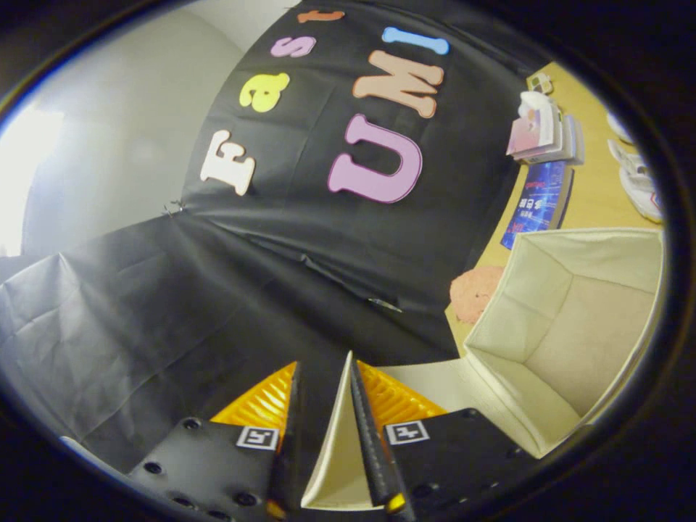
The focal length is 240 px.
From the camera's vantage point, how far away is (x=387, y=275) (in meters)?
0.871

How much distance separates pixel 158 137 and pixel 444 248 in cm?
145.6

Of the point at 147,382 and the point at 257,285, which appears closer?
the point at 147,382

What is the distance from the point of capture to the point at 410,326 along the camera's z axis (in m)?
0.779

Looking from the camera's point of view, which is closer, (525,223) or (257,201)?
(525,223)

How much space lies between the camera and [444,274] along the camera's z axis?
0.821 m

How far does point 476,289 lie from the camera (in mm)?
470

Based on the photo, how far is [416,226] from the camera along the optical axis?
798 mm

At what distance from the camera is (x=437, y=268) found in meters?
0.821

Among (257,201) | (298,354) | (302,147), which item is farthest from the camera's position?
(257,201)

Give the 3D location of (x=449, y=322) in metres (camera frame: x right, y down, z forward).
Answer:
(0.374, 0.251, 0.782)

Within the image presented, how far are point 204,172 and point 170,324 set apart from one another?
0.828 m

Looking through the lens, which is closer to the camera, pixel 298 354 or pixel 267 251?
pixel 298 354

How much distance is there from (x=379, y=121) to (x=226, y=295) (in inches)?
33.53

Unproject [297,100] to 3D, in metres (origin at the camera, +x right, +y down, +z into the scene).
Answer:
(-0.176, -0.735, 0.719)

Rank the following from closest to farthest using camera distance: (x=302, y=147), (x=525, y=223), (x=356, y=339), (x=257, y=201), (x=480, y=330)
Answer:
(x=480, y=330) → (x=525, y=223) → (x=356, y=339) → (x=302, y=147) → (x=257, y=201)

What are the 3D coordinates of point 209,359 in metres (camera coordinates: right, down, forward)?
(-0.345, 0.287, 0.477)

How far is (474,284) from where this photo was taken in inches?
18.87

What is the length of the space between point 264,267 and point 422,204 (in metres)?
0.622

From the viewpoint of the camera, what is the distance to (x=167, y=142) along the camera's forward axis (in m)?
0.812

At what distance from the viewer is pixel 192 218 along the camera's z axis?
968 millimetres

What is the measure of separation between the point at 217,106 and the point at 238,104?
14.2 cm

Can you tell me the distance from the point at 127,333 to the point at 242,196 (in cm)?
76.1
